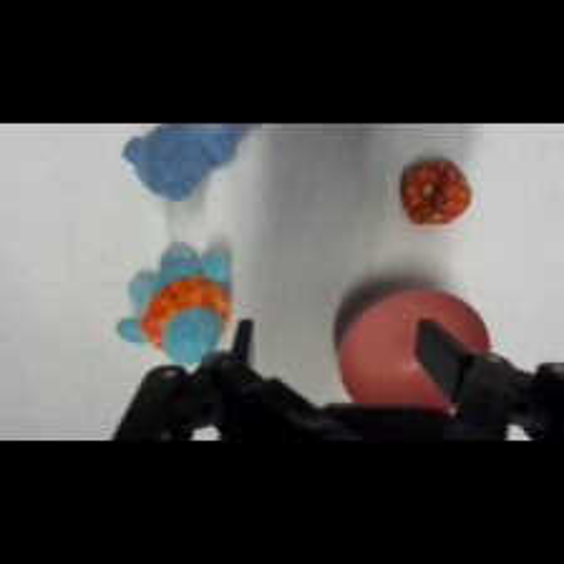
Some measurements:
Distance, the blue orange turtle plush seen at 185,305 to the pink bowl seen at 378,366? Approx. 27.1 centimeters
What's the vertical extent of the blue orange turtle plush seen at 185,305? Approx. 9.5 centimeters
